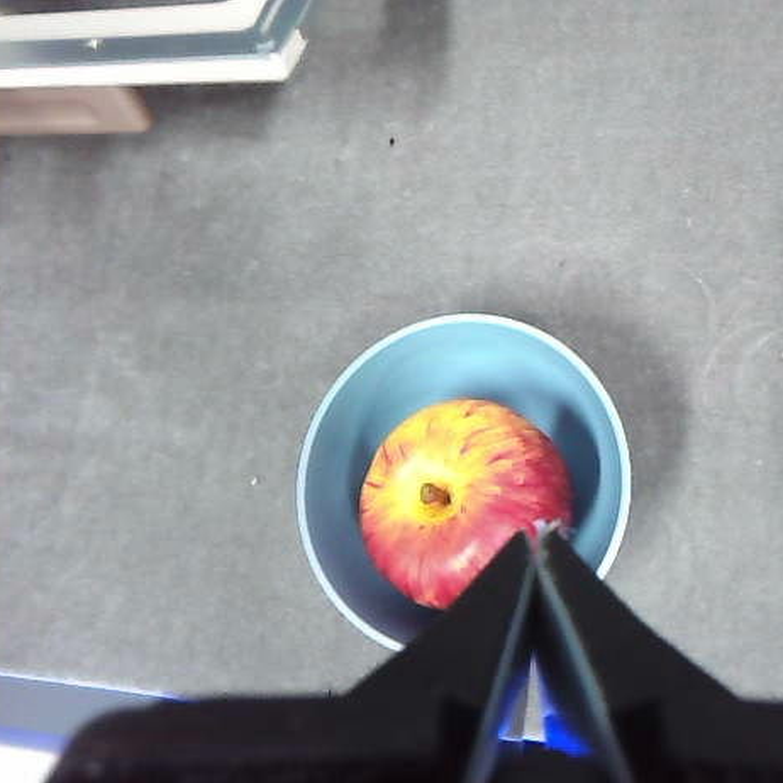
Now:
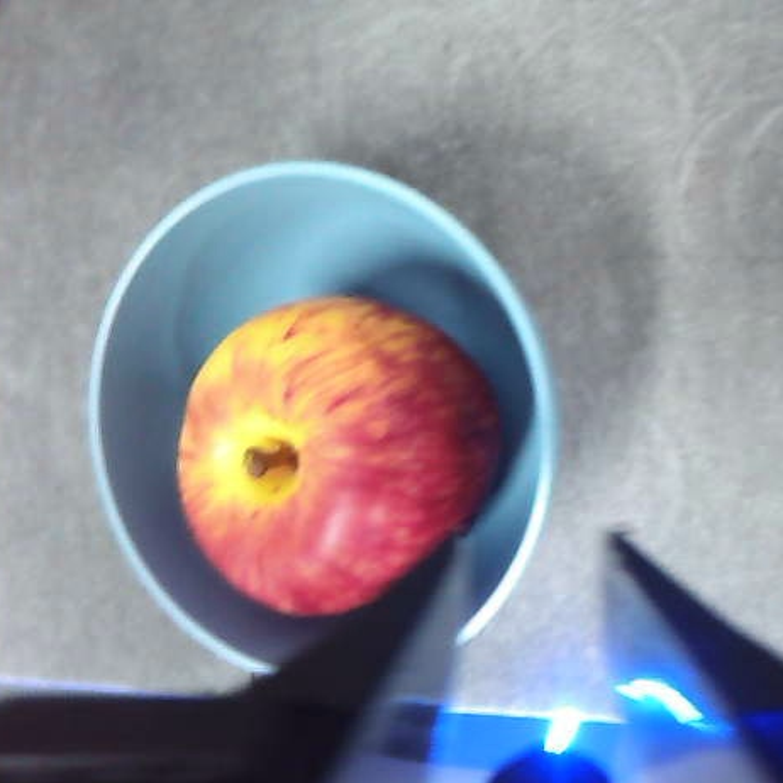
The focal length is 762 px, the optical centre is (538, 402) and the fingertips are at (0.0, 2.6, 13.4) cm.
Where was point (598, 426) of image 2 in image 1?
[634, 520]
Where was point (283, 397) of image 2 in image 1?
[459, 452]
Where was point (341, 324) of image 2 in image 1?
[498, 414]
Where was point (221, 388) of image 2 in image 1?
[414, 442]
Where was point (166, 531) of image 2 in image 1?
[337, 551]
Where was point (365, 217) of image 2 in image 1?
[505, 356]
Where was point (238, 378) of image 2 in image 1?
[429, 437]
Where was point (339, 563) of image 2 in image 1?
[480, 562]
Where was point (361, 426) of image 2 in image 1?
[509, 475]
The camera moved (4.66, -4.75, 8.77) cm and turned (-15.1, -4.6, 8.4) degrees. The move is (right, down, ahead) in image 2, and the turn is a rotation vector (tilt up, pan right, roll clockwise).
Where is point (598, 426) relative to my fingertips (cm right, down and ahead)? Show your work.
In image 1: (634, 520)
Lens distortion: small
With the camera's turn undone = (634, 520) rotated by (15.1, 4.6, -8.4) degrees = (698, 299)
Disparity in y = 299 - 426 = -127 px
Pixels from centre = 299 - 402 = -103 px
Depth = (focal length * move down - pixels from centre * move ahead) / disparity = (762 * (-4.75) - (-103) * 8.77) / (-127) = (-3619.5 - (-903.31)) / (-127) = -2716.19 / (-127) = 21.4 cm
Right of the camera = (x - centre x) * depth / focal length = (598 - 538) * 21.4 / 762 = 1.7 cm
Down from the camera = (y - centre y) * depth / focal length = (426 - 402) * 21.4 / 762 = 0.7 cm
Offset = (right, down, depth) - fingertips = (1.7, 0.7, 21.4) - (0.0, 2.6, 13.4) = (1.7, -1.9, 8.0) cm
Between the fingers? no
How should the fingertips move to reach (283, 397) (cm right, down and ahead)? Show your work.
In image 1: (459, 452)
Lens distortion: small
With the camera's turn undone = (459, 452) rotated by (15.1, 4.6, -8.4) degrees = (513, 257)
Disparity in x = 513 - 283 = 230 px
Pixels from centre = 513 - 538 = -25 px
Depth = (focal length * move right - pixels from centre * move ahead) / disparity = (762 * 4.66 - (-25) * 8.77) / 230 = (3550.92 - (-219.25)) / 230 = 3770.17 / 230 = 16.4 cm
Right of the camera = (x - centre x) * depth / focal length = (283 - 538) * 16.4 / 762 = -5.5 cm
Down from the camera = (y - centre y) * depth / focal length = (397 - 402) * 16.4 / 762 = -0.1 cm
Offset = (right, down, depth) - fingertips = (-5.5, -0.1, 16.4) - (0.0, 2.6, 13.4) = (-5.5, -2.7, 3.0) cm
Between the fingers? no
